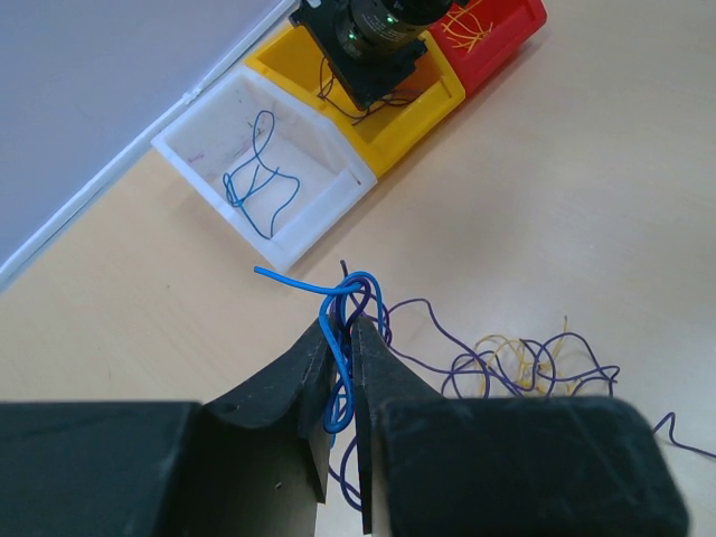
viewer distance to the spot at 0,224 = 19.2 inches
larger camera distance the spot at 33,328 or the spot at 481,196 = the spot at 33,328
the spot at 369,196 depth beyond the spot at 585,350 = 4.1 inches
range to the spot at 294,304 = 15.3 inches
the spot at 407,216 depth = 15.7 inches
distance between the spot at 369,196 and the spot at 294,304 = 4.9 inches
